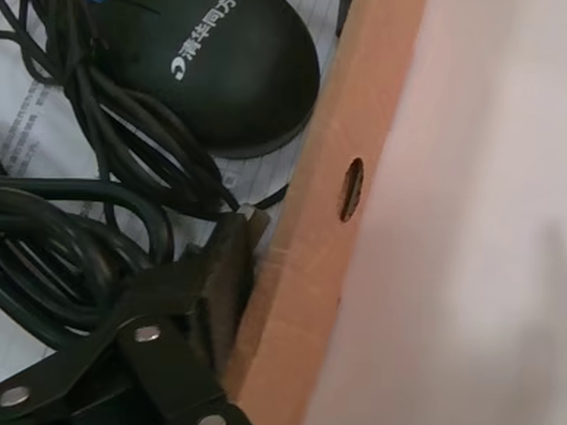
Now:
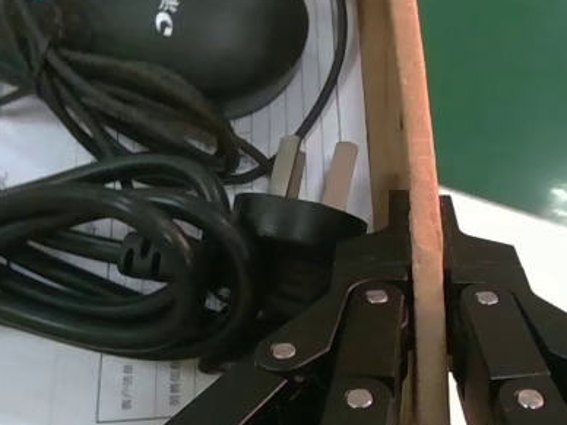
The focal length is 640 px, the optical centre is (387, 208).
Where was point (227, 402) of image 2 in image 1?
on the gripper
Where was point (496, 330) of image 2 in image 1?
on the gripper
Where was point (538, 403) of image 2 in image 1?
on the gripper
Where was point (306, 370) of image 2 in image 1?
on the gripper
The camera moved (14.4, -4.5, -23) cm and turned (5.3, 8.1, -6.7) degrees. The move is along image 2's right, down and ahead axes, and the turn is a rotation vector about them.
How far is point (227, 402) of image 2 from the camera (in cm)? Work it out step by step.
In image 1: it moves with the camera, so can't triangulate
Depth by eye ~ 8.9 cm
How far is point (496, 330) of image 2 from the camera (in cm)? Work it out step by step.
In image 1: it moves with the camera, so can't triangulate
Depth by eye ~ 10.4 cm
